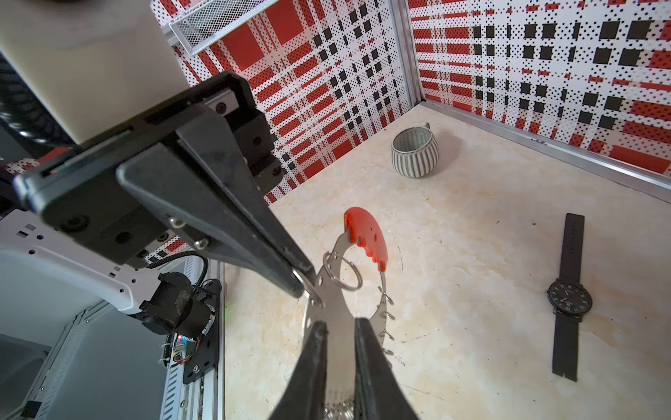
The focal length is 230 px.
If each object's y is its pixel distance from the top edge of the image, which is farther from zero, the black wristwatch or the striped cup?

the black wristwatch

Someone sees this photo directly on a screen. Which half, left or right, should they look at to find the black wristwatch?

right

If the picture were gradually cropped from its right side, which of the striped cup or the black wristwatch would survive longer?

the striped cup

A scan reads the image's pixels row by row starting from the bottom. Which does it reach first, the striped cup or the black wristwatch?

the black wristwatch

